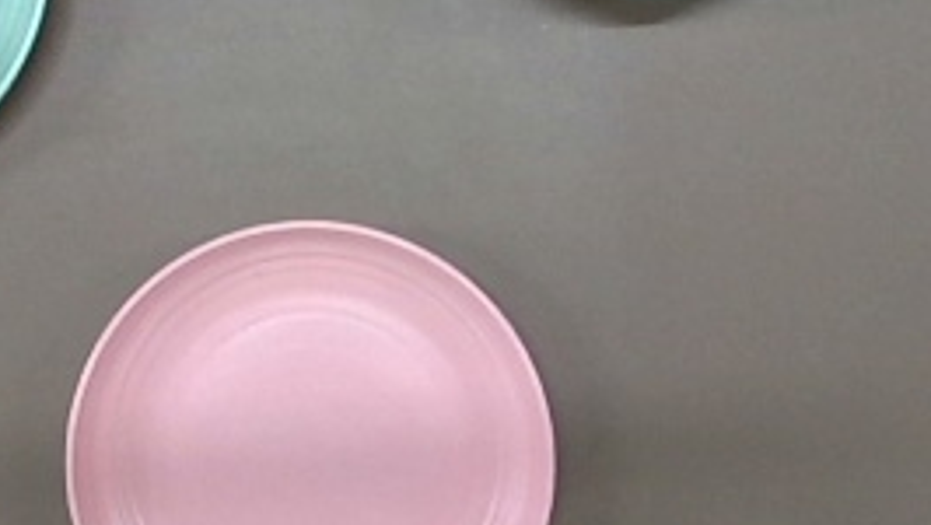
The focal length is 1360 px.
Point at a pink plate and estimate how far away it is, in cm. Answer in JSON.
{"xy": [313, 446], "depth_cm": 56.9}
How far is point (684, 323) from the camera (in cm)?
56.7
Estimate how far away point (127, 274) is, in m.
0.574
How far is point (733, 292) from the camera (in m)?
0.566
